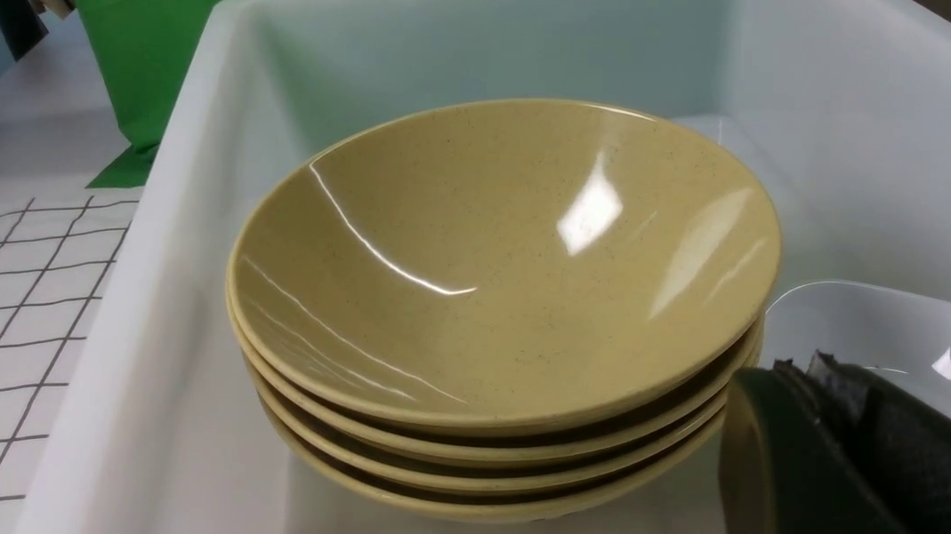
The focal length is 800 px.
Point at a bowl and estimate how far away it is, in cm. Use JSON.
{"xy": [502, 266], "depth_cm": 41.9}
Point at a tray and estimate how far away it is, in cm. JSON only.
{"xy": [707, 24], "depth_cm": 61.8}
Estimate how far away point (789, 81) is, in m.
0.55
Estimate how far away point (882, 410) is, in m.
0.10
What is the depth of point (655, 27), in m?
0.61
